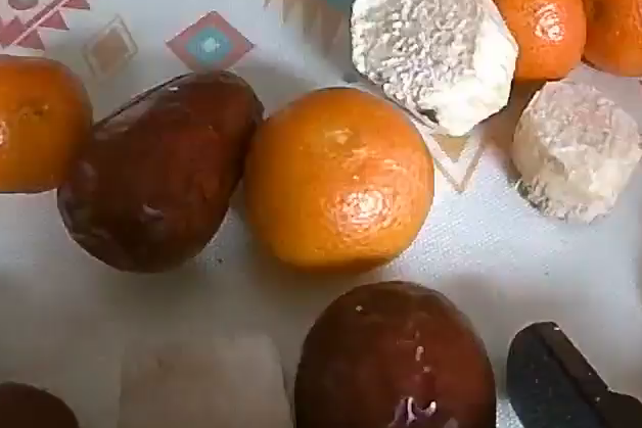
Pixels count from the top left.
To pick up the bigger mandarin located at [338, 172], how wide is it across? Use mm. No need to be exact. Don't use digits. Thirty-four millimetres
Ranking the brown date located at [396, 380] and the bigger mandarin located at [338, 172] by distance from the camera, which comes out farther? The bigger mandarin
